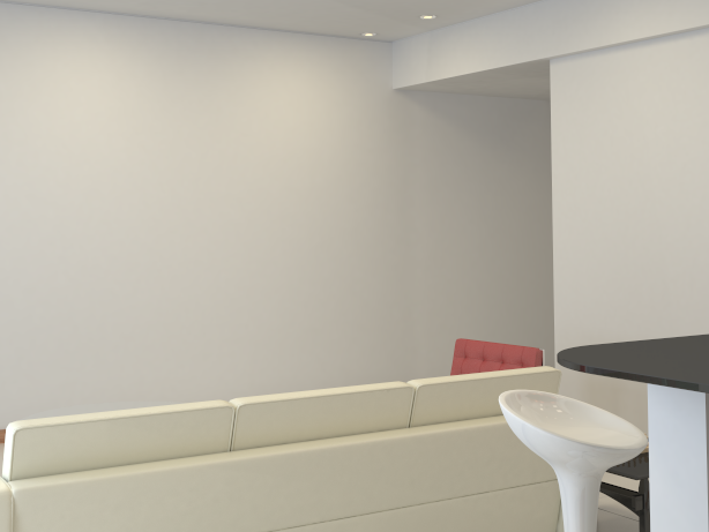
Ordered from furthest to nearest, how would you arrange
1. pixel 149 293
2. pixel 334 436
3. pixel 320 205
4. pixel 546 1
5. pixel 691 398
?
1. pixel 320 205
2. pixel 149 293
3. pixel 546 1
4. pixel 334 436
5. pixel 691 398

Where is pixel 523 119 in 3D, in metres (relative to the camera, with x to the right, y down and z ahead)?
(1.65, -1.44, 9.96)

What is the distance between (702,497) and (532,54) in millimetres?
5325

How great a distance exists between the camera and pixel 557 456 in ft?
10.0

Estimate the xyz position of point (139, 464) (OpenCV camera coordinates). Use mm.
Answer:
(-729, 668, 3509)

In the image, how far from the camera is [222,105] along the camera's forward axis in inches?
324

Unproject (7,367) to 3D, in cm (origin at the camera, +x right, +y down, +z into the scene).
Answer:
(-250, 73, 739)

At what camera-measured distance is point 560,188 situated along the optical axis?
7.50m

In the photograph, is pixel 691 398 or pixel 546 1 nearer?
pixel 691 398

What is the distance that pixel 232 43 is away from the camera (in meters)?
8.25

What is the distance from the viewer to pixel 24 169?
740cm

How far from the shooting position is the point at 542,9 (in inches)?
294

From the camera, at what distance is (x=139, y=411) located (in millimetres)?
3508

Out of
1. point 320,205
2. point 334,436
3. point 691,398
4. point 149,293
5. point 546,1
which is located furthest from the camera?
point 320,205

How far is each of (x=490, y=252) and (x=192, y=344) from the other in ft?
10.3

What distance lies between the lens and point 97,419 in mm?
3395

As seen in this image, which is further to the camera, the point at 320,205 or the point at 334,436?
the point at 320,205

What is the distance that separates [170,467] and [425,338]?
6.03 meters

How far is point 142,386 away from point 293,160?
2.22m

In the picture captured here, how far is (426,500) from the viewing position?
13.6ft

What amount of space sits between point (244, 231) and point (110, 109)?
1.48 m

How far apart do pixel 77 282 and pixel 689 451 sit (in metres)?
5.72

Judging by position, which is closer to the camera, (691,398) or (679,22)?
(691,398)
